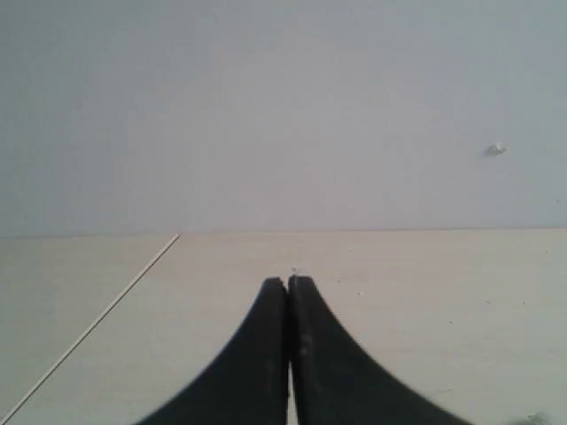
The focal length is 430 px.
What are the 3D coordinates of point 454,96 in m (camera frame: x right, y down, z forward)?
(0.239, -0.134, 0.607)

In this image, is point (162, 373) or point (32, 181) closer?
point (162, 373)

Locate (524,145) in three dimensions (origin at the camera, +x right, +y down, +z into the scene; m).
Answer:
(0.338, -0.066, 0.614)

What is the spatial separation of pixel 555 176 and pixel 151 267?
60.5 cm

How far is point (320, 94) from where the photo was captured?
63.6 cm

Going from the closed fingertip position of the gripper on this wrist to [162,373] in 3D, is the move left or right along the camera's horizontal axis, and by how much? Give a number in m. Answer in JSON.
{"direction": "left", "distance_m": 0.124}

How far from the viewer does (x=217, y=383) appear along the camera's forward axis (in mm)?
70

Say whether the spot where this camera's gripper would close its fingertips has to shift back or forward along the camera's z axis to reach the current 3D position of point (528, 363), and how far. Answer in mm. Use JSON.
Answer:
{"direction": "forward", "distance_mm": 285}

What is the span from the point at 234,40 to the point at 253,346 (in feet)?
1.962

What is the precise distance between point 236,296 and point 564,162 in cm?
48.8

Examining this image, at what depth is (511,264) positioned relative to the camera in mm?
570

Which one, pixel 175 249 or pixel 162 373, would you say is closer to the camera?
pixel 162 373

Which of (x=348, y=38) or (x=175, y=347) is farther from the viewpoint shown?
(x=348, y=38)

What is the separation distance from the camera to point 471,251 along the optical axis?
0.613 metres

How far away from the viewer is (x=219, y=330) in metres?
0.507

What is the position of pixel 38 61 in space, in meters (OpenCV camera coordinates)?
(-0.383, -0.207, 0.694)

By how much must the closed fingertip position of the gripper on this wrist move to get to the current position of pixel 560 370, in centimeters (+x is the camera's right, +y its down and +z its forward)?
(24.6, 12.6, 27.2)

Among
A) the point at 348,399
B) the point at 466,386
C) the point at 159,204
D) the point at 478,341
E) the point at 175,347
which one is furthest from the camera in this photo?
the point at 159,204

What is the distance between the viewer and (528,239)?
62.9 centimetres

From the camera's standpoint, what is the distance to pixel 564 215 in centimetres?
64.1

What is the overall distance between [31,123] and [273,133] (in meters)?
0.417

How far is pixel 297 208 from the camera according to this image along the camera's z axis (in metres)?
0.721

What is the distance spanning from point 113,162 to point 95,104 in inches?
3.96

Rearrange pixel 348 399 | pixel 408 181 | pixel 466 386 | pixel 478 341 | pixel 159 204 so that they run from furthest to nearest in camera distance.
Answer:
pixel 159 204 > pixel 408 181 > pixel 478 341 > pixel 466 386 > pixel 348 399

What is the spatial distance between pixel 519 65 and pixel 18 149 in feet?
2.631

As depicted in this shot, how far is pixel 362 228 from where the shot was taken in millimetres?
718

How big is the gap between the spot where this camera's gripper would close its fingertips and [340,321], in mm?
400
